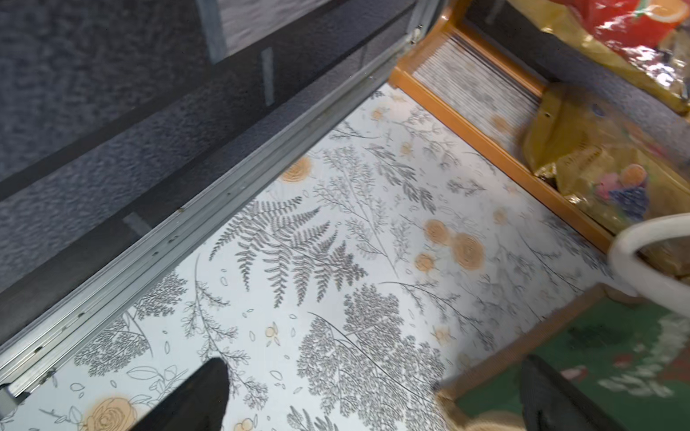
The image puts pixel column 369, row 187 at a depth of 34 centimetres.
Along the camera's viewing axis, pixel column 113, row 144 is 23 centimetres out.
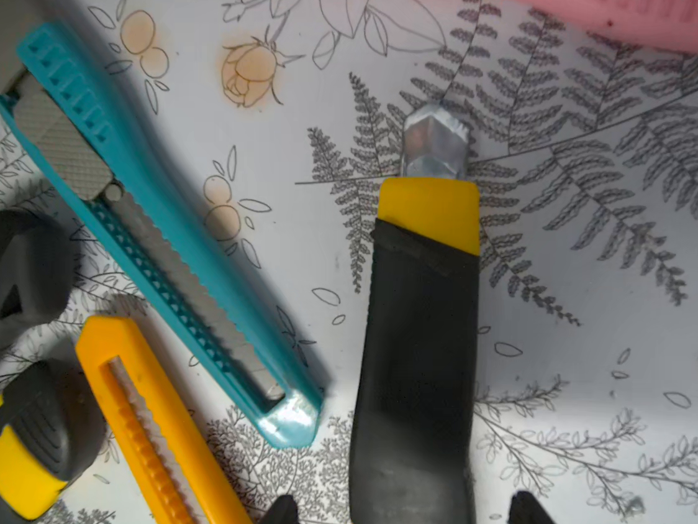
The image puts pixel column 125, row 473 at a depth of 17 centimetres.
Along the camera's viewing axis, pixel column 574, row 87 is 11 centimetres out.
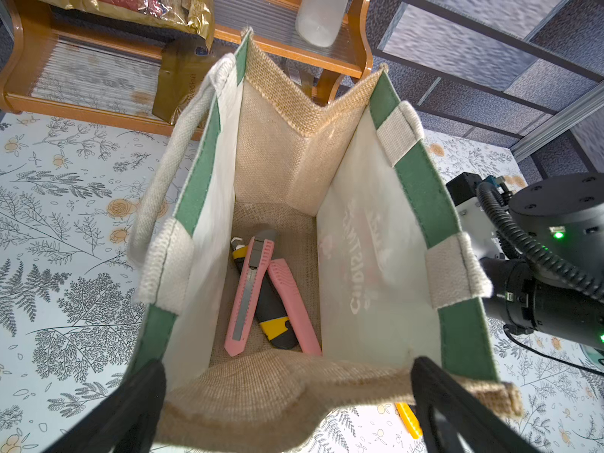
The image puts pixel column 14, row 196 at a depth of 29 centimetres.
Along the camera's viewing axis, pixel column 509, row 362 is 46 centimetres out.
